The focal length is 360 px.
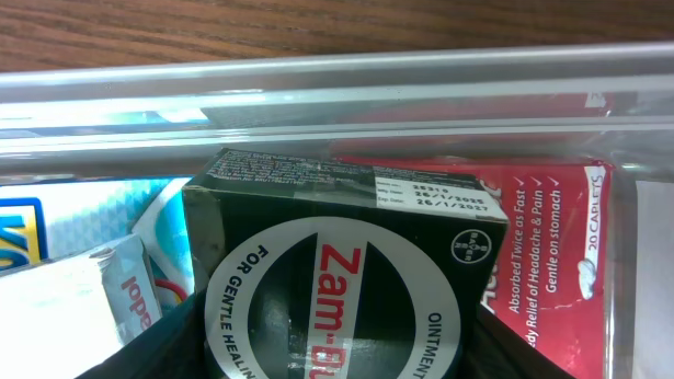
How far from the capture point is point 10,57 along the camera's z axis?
0.144m

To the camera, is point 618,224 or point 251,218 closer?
point 251,218

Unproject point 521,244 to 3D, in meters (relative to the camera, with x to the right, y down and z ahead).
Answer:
(0.057, 0.017, 0.110)

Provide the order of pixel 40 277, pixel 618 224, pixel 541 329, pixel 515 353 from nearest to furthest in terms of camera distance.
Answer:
pixel 515 353, pixel 40 277, pixel 541 329, pixel 618 224

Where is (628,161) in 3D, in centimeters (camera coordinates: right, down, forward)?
(11.1, -1.1, 13.5)

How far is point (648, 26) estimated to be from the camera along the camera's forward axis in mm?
139

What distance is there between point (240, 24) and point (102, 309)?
112 millimetres

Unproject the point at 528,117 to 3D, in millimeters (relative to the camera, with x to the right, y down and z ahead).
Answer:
(74, -28, 138)

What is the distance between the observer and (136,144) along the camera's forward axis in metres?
0.141

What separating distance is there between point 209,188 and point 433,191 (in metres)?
0.047

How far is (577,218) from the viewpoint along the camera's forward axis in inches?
4.30

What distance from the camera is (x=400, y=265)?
72mm

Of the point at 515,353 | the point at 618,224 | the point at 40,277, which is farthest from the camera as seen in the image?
the point at 618,224

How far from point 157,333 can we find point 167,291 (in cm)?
6.4

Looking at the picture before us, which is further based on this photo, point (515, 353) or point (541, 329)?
point (541, 329)

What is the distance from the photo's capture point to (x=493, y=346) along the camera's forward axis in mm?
69

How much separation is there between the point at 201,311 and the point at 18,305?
0.056 metres

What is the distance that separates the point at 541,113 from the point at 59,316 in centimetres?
17.1

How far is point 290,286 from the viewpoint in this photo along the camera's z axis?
0.075m

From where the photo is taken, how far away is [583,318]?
0.110 meters

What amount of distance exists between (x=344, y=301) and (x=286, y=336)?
1.6cm

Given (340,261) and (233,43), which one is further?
(233,43)

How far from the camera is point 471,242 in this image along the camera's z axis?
7.1 centimetres
